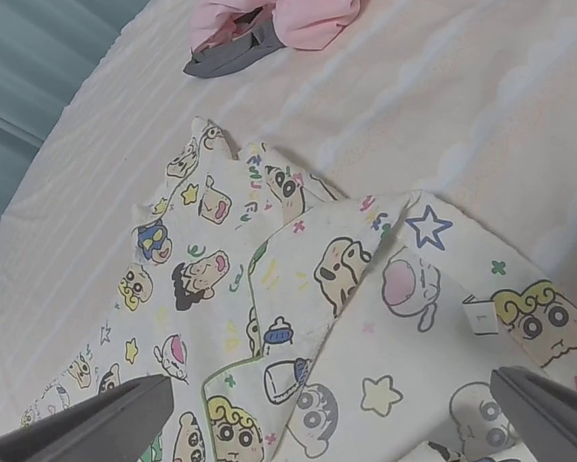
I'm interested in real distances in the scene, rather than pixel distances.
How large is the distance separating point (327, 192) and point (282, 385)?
0.122 m

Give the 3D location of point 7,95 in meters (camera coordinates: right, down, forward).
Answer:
(-1.188, -0.536, 1.188)

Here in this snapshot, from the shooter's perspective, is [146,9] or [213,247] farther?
[146,9]

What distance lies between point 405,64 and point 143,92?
1.642 ft

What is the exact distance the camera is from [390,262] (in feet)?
0.635

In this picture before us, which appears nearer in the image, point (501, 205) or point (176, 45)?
point (501, 205)

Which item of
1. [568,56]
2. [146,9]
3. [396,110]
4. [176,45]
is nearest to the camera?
[568,56]

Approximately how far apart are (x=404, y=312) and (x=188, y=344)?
0.544 feet

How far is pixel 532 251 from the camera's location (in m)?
0.146

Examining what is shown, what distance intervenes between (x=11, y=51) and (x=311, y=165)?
5.083 feet

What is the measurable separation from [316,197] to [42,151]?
4.121 feet

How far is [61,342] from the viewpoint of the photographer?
447 millimetres

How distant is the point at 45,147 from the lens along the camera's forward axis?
3.508ft

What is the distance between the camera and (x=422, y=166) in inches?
7.84

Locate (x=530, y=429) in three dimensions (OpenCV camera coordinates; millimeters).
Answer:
(56, 48, 66)

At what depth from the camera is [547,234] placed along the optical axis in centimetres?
14.3

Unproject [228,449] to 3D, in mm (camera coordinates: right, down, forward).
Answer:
(-39, 136, 200)

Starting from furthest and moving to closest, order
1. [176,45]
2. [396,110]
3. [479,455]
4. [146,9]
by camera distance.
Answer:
[146,9] → [176,45] → [396,110] → [479,455]

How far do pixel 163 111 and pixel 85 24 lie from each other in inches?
44.54

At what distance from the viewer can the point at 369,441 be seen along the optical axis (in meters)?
0.165

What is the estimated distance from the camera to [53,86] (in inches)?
49.53

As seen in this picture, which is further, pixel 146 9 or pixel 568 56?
pixel 146 9

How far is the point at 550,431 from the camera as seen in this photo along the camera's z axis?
2.25 inches
